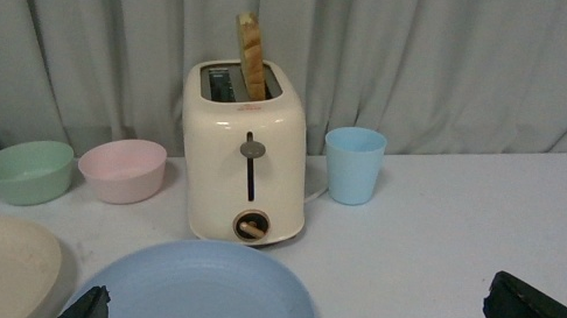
### What's the left-right separation from the fingertips to the cream toaster? No need to be exact. Spell it out.
left six millimetres

### Work out how far the cream toaster is from the camera's viewpoint. No need to be exact. Spell it out.
four hundred fifty-four millimetres

